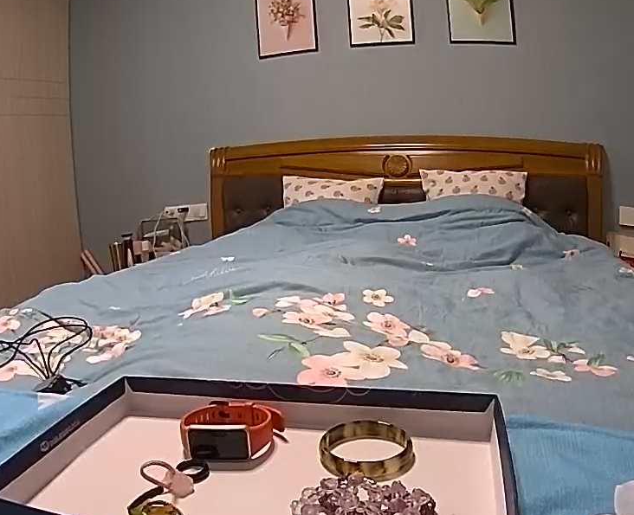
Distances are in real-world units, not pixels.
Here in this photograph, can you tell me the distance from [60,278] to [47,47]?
1366mm

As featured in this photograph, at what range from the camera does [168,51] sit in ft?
8.586

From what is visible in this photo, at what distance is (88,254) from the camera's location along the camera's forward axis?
2.946 m

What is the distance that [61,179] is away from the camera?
110.01 inches

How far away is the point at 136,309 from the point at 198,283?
0.153 meters

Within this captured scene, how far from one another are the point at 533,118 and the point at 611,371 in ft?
5.782

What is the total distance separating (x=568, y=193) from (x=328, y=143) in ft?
3.488

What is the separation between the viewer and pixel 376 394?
14.46 inches

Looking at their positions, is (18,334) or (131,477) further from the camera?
(18,334)

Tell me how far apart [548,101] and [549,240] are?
75.8 cm

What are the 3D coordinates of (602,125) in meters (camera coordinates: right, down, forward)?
(1.236, -0.654, 2.085)

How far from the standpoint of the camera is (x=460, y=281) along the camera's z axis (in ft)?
4.127

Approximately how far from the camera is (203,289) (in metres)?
1.121

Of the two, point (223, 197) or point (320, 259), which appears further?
point (223, 197)

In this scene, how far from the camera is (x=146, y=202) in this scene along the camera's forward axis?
279.0 cm

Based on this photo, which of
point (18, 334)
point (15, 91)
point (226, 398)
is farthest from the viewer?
point (15, 91)

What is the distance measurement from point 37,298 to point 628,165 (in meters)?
2.320

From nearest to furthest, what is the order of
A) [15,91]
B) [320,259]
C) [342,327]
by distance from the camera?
1. [342,327]
2. [320,259]
3. [15,91]

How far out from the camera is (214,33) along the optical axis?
2531mm

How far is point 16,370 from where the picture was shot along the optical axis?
0.817 metres

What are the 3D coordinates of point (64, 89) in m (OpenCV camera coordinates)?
(-1.437, -1.063, 2.778)

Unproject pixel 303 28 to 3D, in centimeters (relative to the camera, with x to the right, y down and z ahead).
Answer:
(-6.3, -111.6, 240.4)
